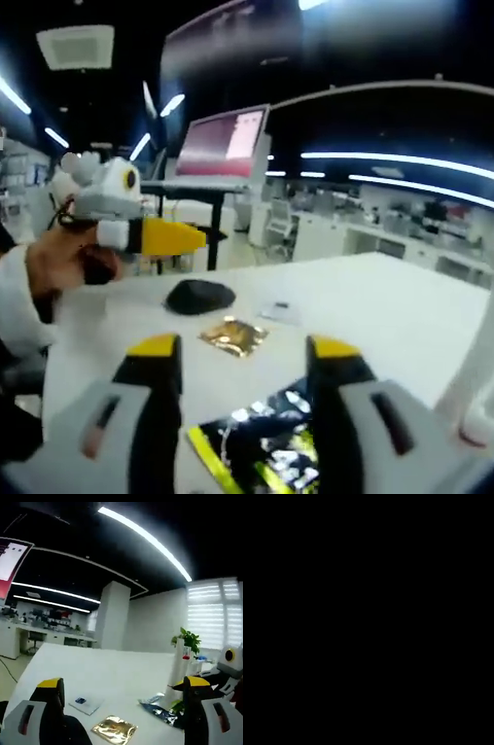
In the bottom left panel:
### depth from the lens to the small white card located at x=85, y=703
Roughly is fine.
About 18 cm

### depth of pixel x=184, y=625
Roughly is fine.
About 238 cm

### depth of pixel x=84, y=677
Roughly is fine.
About 32 cm

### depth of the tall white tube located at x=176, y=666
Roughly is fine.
About 28 cm

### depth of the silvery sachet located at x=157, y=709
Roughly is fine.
About 18 cm

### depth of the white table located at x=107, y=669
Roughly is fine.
About 48 cm

